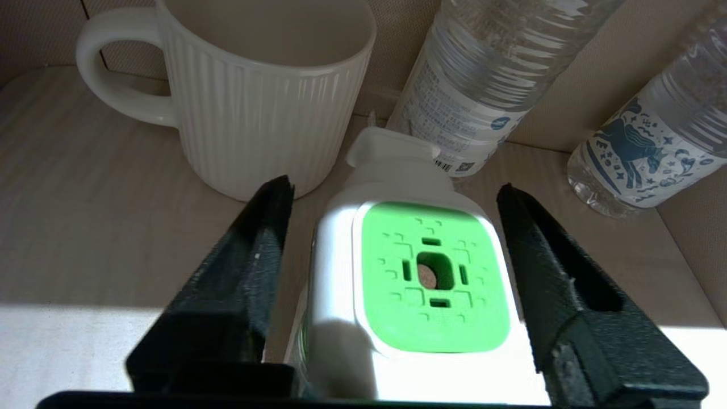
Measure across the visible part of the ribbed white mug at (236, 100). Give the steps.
Physical size ~ 12.8 cm
Edge pixels: (102, 100), (354, 100)
Apparent size = 354 - 102 = 252 px
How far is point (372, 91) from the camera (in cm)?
25.1
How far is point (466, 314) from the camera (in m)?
0.08
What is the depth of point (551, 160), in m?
0.31
